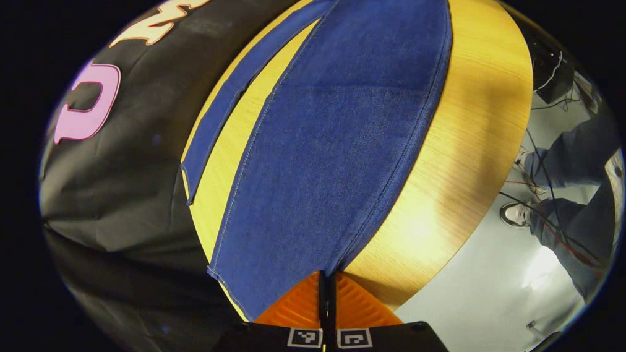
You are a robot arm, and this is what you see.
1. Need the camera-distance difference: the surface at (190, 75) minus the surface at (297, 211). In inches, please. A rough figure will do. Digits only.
14
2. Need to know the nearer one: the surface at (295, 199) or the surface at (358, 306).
surface at (358, 306)
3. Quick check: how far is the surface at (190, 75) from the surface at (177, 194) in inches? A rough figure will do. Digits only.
20
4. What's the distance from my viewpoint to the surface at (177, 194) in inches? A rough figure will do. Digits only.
24
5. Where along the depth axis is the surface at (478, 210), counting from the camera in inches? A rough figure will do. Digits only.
3
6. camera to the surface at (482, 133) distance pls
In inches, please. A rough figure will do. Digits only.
3
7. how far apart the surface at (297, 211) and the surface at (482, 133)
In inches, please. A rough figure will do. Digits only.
6
